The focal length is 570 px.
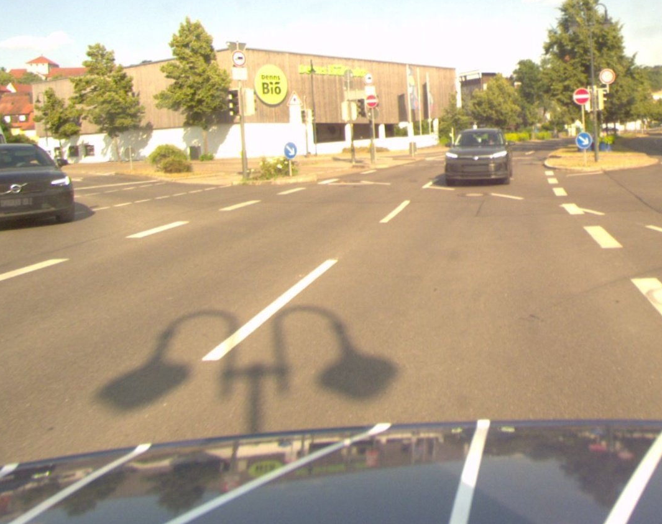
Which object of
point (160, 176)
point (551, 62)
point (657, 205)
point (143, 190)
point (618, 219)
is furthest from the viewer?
point (551, 62)

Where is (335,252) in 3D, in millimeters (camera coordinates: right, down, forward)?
(133, -149, 8613)

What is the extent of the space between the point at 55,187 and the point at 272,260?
599 cm

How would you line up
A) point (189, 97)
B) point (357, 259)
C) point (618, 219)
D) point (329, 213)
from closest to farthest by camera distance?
point (357, 259) → point (618, 219) → point (329, 213) → point (189, 97)

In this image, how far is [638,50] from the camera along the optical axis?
31.9 metres

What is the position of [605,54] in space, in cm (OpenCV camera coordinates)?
(1707, -1265, 3123)

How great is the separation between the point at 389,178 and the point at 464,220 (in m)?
10.5

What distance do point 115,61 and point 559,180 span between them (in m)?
42.8

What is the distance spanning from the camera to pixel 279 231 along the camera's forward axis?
10.8 m

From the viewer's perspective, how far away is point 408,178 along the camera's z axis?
2003cm

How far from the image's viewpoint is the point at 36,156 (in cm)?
1352

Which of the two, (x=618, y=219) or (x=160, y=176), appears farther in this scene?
(x=160, y=176)

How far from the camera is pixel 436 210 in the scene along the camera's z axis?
12072mm

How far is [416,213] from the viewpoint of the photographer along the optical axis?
39.1 feet

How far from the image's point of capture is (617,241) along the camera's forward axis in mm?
7412

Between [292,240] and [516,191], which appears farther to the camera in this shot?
[516,191]

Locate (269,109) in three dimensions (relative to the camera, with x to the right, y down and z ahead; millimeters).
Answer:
(-4469, -11485, 44454)

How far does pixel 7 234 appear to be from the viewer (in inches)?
513

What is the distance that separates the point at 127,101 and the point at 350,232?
4308 centimetres

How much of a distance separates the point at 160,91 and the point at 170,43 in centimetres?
995

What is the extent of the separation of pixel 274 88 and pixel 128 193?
25.7 meters

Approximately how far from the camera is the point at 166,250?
385 inches

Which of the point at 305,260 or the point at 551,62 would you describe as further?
the point at 551,62
